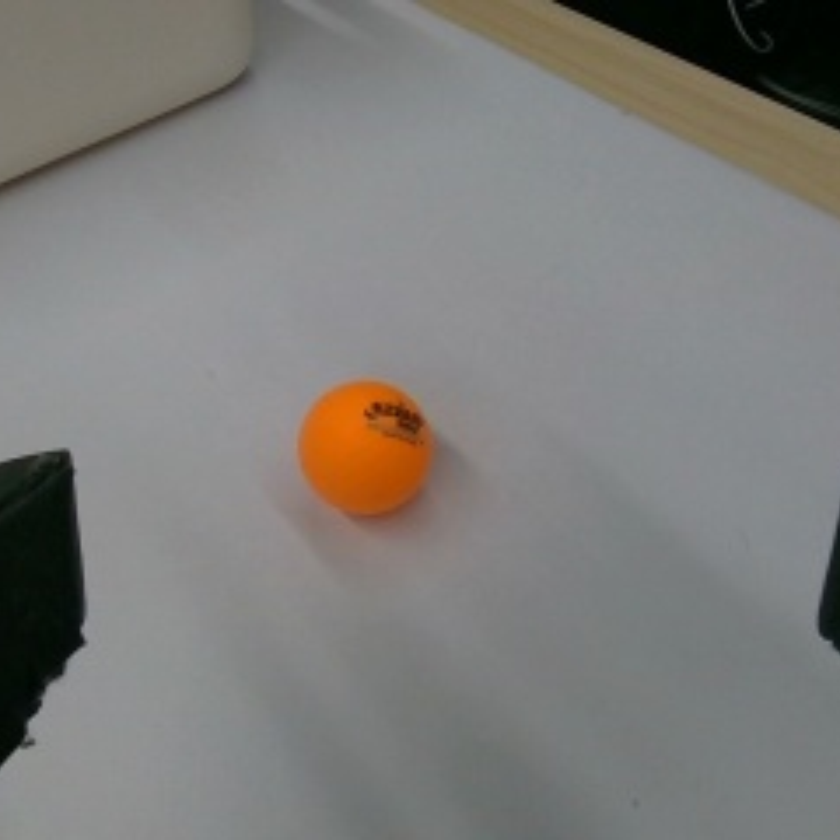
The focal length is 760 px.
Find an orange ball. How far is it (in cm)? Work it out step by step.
Position in the image: (365, 446)
Edges: (299, 448), (432, 448)
Apparent span = 432 - 299 = 133 px
Real span ≈ 3.8 cm
Depth = focal length × real span / apparent span = 760 × 3.8 / 133 = 21.7 cm
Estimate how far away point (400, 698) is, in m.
0.20
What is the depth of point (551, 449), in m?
0.25
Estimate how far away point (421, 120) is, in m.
0.37
